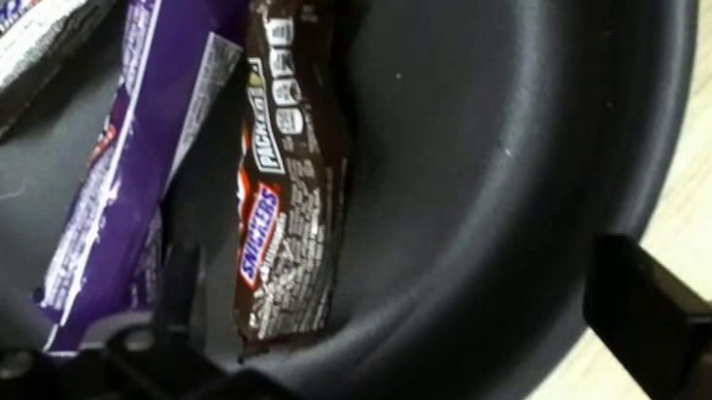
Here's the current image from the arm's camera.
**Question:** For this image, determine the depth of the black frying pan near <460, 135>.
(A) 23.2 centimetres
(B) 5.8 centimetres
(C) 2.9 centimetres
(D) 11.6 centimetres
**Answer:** (A)

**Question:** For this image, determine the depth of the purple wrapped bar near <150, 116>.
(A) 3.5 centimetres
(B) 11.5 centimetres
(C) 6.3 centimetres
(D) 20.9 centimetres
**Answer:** (D)

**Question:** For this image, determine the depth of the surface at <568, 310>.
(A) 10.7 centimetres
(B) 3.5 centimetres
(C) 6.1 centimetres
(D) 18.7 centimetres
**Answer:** (D)

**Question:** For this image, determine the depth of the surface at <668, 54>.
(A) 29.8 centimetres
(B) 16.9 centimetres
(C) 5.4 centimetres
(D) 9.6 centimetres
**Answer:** (B)

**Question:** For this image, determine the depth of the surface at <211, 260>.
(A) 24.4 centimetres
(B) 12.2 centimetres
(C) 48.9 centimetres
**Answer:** (A)

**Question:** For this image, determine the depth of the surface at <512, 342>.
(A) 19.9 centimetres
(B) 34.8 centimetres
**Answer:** (A)

